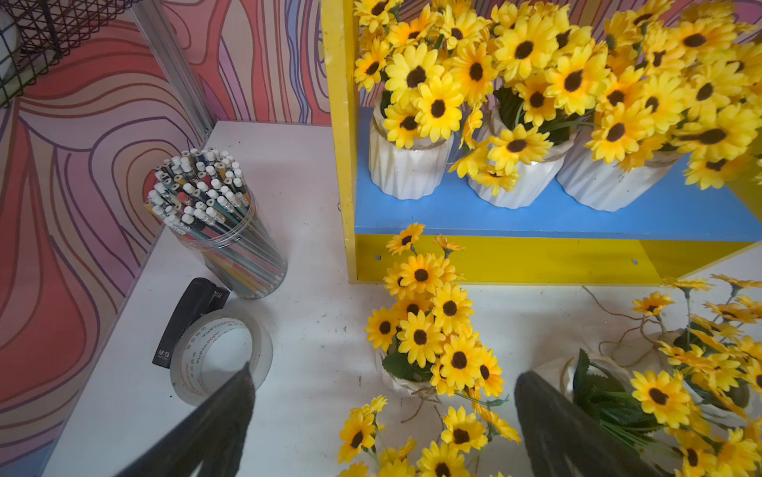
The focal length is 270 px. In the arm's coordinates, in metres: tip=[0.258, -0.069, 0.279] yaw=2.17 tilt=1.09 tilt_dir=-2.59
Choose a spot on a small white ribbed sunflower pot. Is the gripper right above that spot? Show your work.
Small white ribbed sunflower pot: pixel (420, 335)
Where the gripper would land: (364, 415)
Gap right in the picture: about 0.041 m
Gap up in the picture: about 0.048 m
Picture right, in the arm's axes = (cos(yaw), sin(yaw)) = (cos(2.17), sin(2.17)) = (-0.564, 0.826)
Picture up, in the arm's axes = (-sin(yaw), cos(yaw)) = (-0.826, -0.564)
Move = gap right * picture right + gap up * picture up = 0.041 * (-0.564, 0.826) + 0.048 * (-0.826, -0.564) = (-0.063, 0.007) m
New position = tip + move = (0.258, -0.069) + (-0.063, 0.007) = (0.195, -0.062) m
Distance to move = sqrt((-0.063)^2 + 0.007^2) = 0.063 m
Lined up (within 0.02 m)? 0.063 >= 0.02, so no
